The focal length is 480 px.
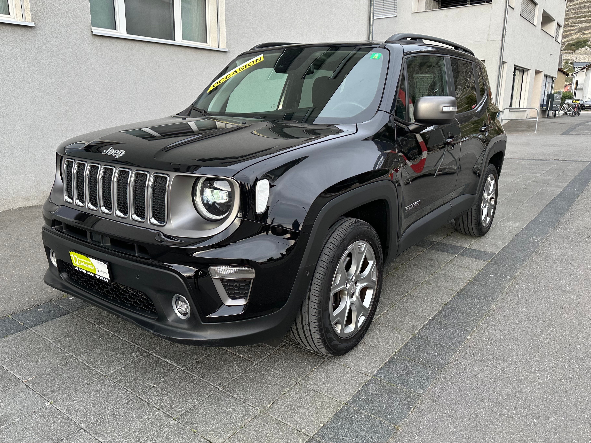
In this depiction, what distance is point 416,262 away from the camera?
4.27m

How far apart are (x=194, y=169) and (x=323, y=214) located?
65 centimetres

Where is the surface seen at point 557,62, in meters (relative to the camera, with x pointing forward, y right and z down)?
(32.13, 17.82, -10.81)

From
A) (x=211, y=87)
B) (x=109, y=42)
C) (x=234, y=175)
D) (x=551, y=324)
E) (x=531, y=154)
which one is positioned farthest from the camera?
(x=531, y=154)

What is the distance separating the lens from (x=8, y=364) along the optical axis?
2.66 metres

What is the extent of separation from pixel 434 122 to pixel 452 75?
1102mm

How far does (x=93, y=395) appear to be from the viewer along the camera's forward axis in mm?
2383

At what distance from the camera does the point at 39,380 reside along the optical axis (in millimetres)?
2506

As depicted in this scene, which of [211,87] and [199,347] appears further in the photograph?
[211,87]

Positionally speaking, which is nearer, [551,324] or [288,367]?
[288,367]

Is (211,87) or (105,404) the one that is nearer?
(105,404)

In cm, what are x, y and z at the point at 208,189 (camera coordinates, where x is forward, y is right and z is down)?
(212, -39, -14)

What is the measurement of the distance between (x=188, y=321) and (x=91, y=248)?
0.65m

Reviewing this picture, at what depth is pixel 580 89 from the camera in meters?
71.1

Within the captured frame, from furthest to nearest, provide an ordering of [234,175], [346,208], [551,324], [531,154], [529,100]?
[529,100] → [531,154] → [551,324] → [346,208] → [234,175]

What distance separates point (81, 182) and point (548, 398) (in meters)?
2.63

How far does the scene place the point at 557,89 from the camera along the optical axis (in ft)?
134

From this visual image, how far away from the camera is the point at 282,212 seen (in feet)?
7.03

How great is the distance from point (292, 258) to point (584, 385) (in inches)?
66.7

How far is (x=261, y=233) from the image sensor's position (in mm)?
2105

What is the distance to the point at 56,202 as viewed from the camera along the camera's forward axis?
2694mm

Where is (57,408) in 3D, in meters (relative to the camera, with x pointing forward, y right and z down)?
(2.29, -1.13, 0.89)

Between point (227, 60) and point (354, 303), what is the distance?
21.4ft
